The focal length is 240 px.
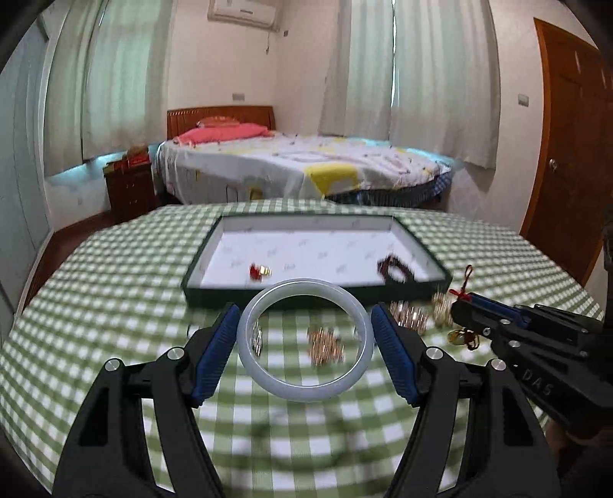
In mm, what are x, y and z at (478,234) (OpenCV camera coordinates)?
(435, -33, 482)

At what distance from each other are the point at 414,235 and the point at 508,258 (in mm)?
275

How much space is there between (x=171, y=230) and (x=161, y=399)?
1.476 ft

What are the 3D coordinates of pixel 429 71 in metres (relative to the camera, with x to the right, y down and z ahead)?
(0.926, -1.325, 1.227)

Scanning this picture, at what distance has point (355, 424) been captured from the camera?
14.4cm

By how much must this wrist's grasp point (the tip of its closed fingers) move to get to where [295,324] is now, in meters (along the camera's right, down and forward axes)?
(-0.011, 0.047, 0.112)

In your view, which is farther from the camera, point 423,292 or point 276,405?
point 423,292

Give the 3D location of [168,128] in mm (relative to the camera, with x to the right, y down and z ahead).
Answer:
(-1396, -1192, 1853)

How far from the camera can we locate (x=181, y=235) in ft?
1.35

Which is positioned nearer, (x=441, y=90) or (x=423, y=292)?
(x=423, y=292)

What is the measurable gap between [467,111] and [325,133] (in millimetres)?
1400

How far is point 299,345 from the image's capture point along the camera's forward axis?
217 mm

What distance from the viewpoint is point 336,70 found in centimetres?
178.0

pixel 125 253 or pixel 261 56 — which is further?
pixel 261 56

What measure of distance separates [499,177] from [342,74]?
1.62m

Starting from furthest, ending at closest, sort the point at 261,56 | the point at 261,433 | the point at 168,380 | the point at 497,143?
the point at 261,56
the point at 497,143
the point at 261,433
the point at 168,380

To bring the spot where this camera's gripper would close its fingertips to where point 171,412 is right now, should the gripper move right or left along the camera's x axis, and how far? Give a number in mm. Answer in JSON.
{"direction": "left", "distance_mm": 37}

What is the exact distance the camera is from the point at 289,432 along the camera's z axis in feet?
0.45

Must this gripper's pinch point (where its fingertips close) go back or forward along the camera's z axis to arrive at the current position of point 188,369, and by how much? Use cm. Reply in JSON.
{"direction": "back", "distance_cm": 6.4}

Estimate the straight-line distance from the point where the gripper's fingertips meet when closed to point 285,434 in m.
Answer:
0.11

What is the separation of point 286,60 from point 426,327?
314.8cm

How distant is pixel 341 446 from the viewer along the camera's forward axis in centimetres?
12.8

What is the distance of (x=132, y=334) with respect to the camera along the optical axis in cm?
19.9

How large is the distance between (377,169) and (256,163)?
45.7cm

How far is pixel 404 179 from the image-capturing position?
1.04 metres

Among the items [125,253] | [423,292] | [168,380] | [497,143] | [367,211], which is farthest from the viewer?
[497,143]

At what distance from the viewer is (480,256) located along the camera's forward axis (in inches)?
15.13
